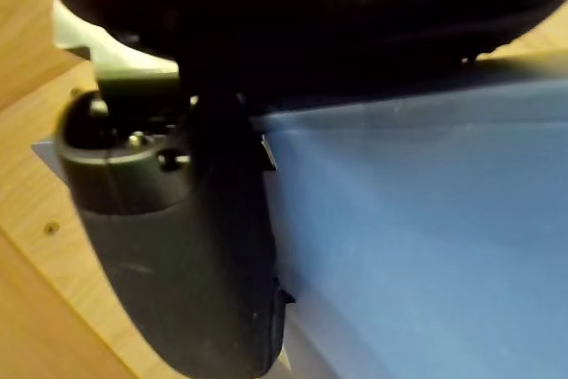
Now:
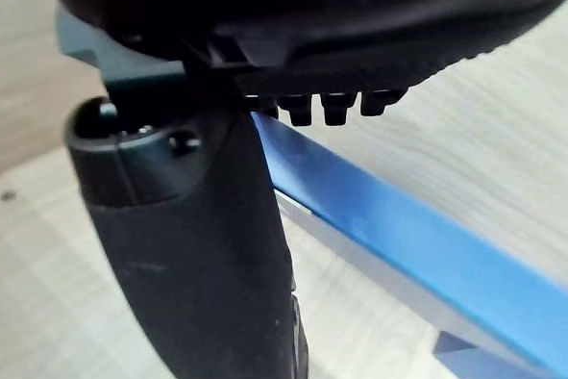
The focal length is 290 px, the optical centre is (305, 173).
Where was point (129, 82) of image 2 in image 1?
on the gripper
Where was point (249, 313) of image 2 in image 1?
on the gripper
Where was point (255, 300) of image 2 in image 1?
on the gripper
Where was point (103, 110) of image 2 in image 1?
on the gripper
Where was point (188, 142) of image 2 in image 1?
on the gripper
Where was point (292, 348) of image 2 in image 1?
on the gripper
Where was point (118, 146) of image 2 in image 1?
on the gripper
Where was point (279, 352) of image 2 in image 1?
on the gripper
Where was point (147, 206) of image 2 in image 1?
on the gripper
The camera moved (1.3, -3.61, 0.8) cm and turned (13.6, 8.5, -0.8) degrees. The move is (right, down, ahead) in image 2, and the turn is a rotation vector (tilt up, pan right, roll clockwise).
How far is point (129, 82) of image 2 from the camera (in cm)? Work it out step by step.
Match in image 1: it moves with the camera, so can't triangulate
Depth ≈ 4.8 cm
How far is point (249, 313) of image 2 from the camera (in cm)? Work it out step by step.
Match in image 1: it moves with the camera, so can't triangulate
Depth ≈ 6.4 cm
